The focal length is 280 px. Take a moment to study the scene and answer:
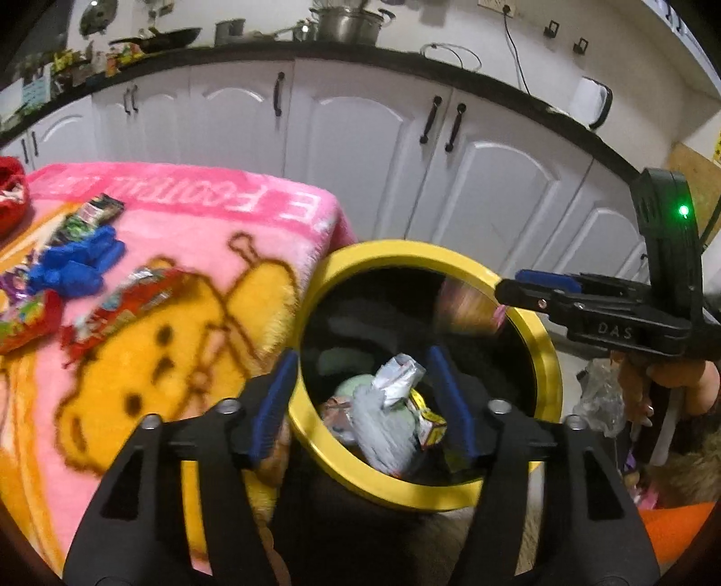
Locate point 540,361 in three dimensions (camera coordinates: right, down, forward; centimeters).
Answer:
(18.3, 7.6, 23.0)

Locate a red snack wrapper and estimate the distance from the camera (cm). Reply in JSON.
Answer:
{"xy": [131, 307], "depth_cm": 12.3}

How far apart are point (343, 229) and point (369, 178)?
449 millimetres

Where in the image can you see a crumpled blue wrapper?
[77,266]

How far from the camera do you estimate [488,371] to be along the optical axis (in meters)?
0.310

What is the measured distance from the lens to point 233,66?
53.2 cm

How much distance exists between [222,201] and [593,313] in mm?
292

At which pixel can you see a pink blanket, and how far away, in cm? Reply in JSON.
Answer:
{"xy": [189, 235], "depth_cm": 18.8}

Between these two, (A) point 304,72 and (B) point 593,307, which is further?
(A) point 304,72

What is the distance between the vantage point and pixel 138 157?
0.828 m

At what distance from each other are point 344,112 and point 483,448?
70.7 centimetres

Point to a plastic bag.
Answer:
(600,401)

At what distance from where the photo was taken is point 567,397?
76.4 centimetres

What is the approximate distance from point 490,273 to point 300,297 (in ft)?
0.748

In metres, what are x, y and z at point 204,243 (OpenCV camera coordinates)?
(-0.118, -0.033, 0.185)

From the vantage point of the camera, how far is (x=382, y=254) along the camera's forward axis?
29.6 centimetres

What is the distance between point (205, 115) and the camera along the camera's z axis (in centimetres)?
65.5

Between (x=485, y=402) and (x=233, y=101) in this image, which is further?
(x=233, y=101)

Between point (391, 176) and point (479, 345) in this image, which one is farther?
point (391, 176)

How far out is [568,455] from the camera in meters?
0.049

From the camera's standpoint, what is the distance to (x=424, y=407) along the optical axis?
402 millimetres

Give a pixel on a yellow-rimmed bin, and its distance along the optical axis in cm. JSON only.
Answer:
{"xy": [548, 356], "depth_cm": 22.9}
